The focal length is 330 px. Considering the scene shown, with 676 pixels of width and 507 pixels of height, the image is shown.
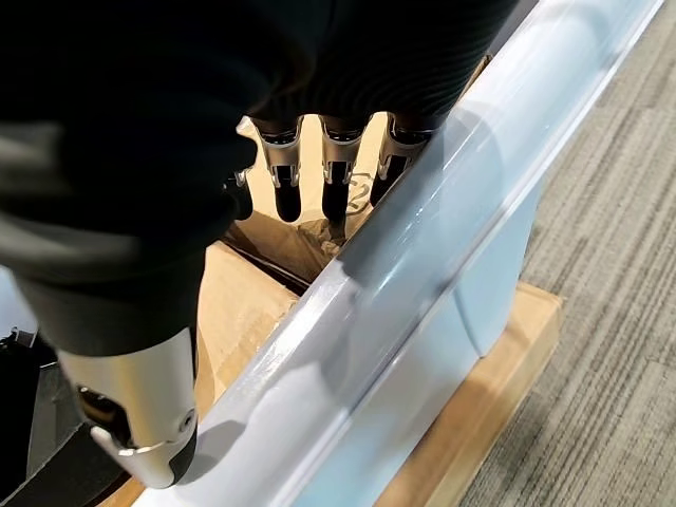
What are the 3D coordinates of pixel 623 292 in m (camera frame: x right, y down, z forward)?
(0.505, 0.037, 0.558)

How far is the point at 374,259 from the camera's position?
94 millimetres

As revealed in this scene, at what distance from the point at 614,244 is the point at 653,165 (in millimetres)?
201

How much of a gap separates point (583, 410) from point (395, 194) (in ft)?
1.971

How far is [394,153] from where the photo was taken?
11.3cm

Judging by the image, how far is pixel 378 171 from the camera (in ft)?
0.436

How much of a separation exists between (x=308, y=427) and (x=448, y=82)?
0.317 feet

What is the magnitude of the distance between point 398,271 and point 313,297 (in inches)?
1.00

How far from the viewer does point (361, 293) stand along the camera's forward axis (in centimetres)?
9.3

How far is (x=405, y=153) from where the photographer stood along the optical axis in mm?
111

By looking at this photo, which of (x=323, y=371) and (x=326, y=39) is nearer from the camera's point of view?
(x=326, y=39)

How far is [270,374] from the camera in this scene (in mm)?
95

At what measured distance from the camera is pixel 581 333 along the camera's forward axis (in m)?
0.550

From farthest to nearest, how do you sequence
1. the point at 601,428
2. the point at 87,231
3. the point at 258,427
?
the point at 601,428, the point at 258,427, the point at 87,231

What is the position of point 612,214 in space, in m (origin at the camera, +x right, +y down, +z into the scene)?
(0.539, -0.102, 0.619)

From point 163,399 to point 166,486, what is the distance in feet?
0.107

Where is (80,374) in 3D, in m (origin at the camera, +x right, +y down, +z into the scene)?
(-0.046, 0.020, 0.063)

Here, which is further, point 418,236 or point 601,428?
point 601,428

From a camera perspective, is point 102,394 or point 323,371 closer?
point 102,394

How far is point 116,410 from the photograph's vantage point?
6.8cm

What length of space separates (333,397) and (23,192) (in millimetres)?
81

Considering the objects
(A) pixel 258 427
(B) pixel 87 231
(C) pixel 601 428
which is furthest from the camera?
(C) pixel 601 428

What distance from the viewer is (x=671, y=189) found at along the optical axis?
60.6 cm
